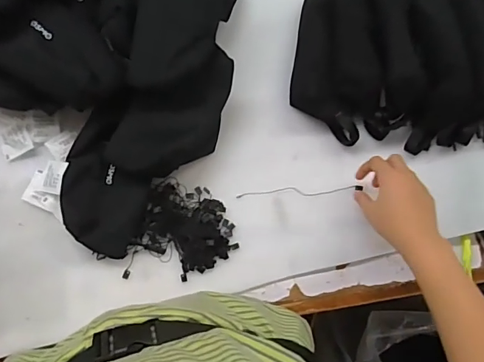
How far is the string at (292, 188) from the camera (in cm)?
58.9
